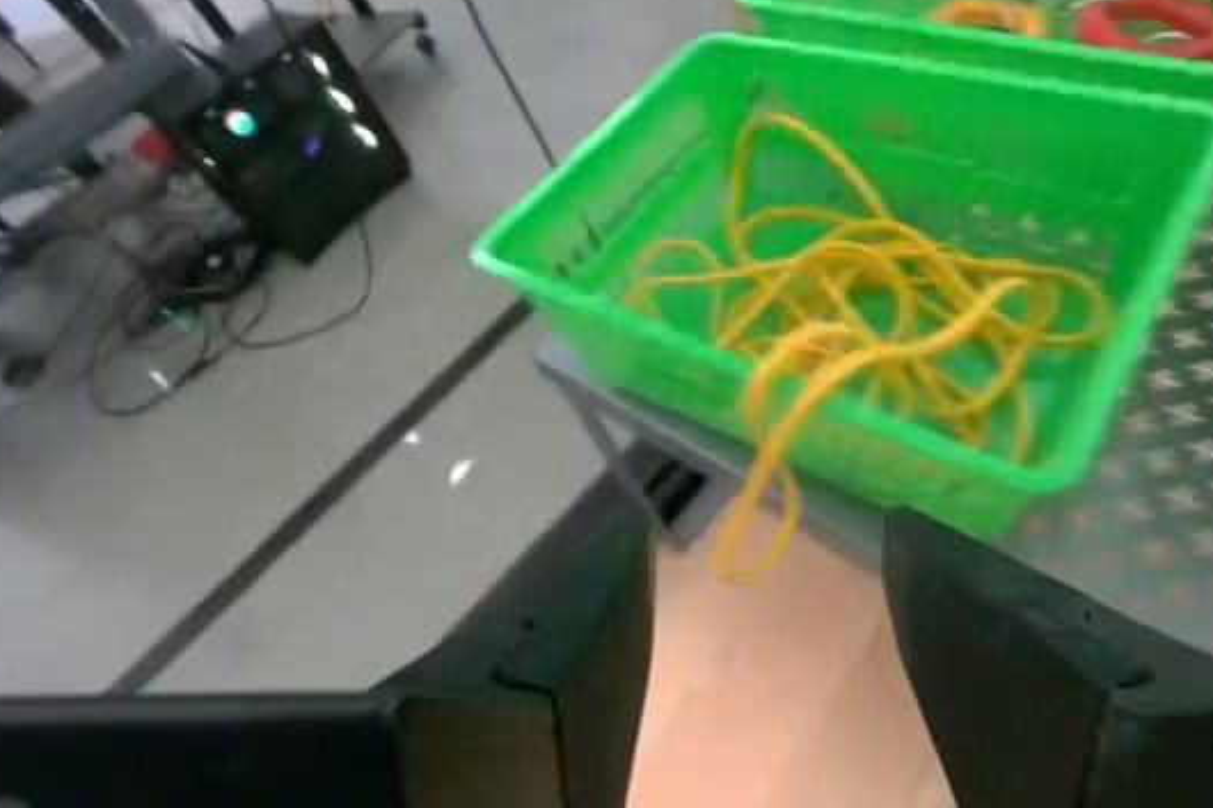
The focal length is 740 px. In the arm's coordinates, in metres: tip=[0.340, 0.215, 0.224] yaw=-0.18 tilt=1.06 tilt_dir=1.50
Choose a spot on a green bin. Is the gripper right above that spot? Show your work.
Green bin: at (1015, 163)
Going straight down, the gripper lands at: (819, 697)
Error right in the picture ≈ 0.070 m
Error up in the picture ≈ 0.120 m
Picture right, in the arm's axes = (cos(yaw), sin(yaw)) = (cos(-0.18), sin(-0.18)) = (0.984, -0.179)
Picture up, in the arm's axes = (-sin(yaw), cos(yaw)) = (0.179, 0.984)
Move = error right × picture right + error up × picture up = 0.070 × (0.984, -0.179) + 0.120 × (0.179, 0.984) = (0.090, 0.106) m
Goal = tip + move = (0.340, 0.215) + (0.090, 0.106) = (0.430, 0.321) m
Length of the move = √(0.090² + 0.106²) = 0.139 m
Lined up (within 0.02 m)? 0.139 ≥ 0.02, so no
